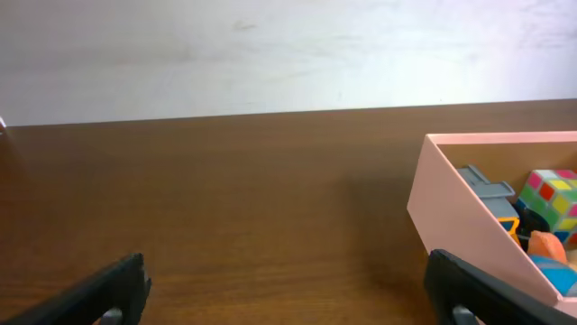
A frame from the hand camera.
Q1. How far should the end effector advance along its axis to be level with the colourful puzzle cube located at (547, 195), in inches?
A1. 7.3 in

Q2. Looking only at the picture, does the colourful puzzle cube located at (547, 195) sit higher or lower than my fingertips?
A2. Higher

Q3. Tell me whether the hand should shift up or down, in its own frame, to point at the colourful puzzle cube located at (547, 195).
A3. Down

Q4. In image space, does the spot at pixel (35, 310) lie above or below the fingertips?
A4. Below

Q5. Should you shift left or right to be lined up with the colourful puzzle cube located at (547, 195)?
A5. Right

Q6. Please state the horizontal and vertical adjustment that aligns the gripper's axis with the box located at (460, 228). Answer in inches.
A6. Right 5.6 in, down 3.3 in

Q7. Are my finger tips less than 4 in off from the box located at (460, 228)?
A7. No

